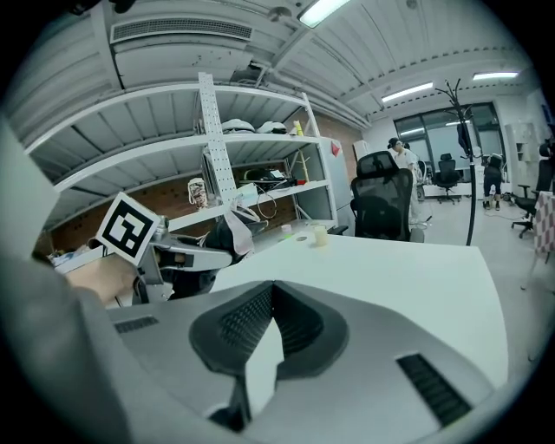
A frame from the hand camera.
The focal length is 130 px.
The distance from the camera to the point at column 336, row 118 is 2.568 m.
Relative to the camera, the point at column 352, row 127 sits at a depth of 3.092 m.
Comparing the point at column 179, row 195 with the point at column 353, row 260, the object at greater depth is the point at column 179, row 195.
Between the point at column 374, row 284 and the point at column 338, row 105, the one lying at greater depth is the point at column 338, row 105.
